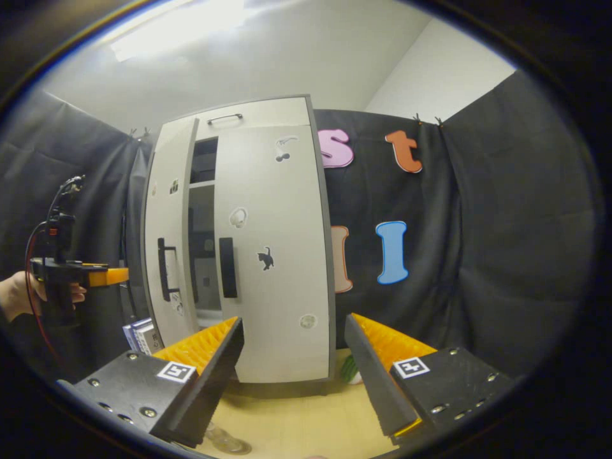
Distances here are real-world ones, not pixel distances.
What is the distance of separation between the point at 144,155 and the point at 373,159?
3.778 feet

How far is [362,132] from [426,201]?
0.497m

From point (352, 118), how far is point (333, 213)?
60.8cm

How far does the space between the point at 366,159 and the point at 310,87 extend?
5.387 ft

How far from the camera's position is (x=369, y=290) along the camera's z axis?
32.86 inches

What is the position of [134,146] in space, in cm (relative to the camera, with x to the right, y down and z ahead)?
(-91.0, -52.3, 72.7)

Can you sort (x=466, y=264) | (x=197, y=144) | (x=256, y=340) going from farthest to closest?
(x=466, y=264), (x=197, y=144), (x=256, y=340)

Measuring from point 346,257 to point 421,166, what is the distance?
66.7 centimetres

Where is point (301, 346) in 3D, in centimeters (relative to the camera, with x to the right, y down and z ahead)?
(-0.5, 32.4, 42.5)

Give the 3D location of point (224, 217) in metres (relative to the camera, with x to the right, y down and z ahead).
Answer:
(-0.192, -0.034, 0.456)

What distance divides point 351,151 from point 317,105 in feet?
5.814

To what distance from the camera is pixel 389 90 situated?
1505 mm

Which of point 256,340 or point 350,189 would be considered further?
point 350,189

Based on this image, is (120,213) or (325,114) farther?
(325,114)

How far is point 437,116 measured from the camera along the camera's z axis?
996 mm

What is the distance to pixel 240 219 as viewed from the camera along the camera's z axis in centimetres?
45.6

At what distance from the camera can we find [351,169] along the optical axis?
86.3 cm

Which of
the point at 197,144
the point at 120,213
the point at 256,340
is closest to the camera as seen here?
the point at 256,340

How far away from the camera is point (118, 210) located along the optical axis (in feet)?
2.071

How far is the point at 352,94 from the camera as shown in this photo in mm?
1871

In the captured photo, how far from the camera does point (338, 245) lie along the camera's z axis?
837 mm

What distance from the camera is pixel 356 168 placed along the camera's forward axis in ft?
2.842

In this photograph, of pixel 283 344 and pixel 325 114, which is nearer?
pixel 283 344
